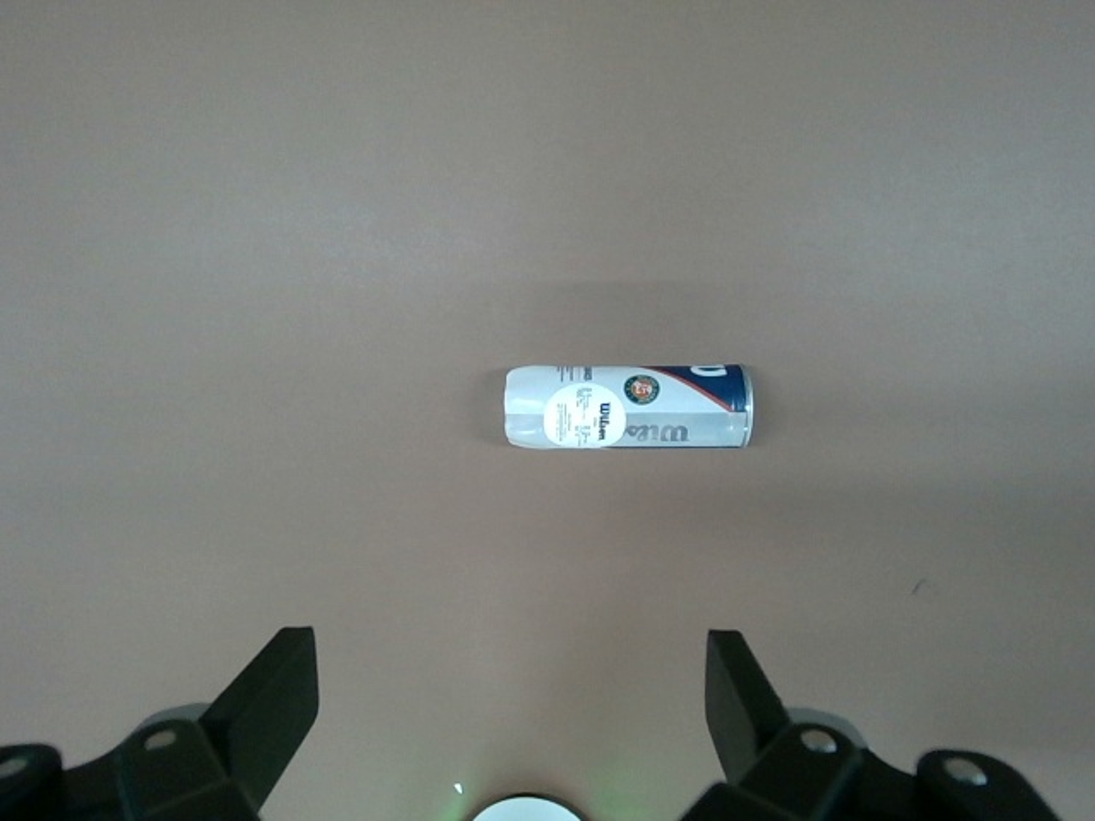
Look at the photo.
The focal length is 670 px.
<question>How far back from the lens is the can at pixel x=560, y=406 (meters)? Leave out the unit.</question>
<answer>0.573</answer>
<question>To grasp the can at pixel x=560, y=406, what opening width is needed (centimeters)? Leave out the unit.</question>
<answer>7.0</answer>
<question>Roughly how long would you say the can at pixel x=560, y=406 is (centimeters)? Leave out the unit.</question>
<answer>21.3</answer>
